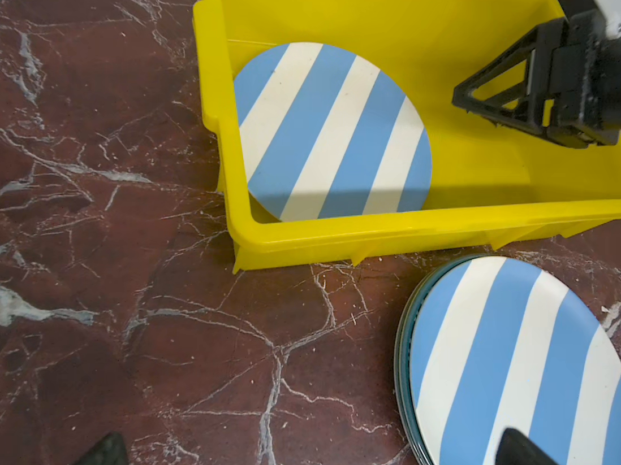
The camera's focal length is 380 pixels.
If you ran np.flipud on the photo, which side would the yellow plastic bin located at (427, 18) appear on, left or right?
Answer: Right.
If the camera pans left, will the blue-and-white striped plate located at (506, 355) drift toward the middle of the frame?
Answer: No.
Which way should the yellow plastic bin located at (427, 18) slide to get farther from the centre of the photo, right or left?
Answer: Right.
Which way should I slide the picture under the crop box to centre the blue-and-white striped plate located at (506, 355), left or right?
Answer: Left.
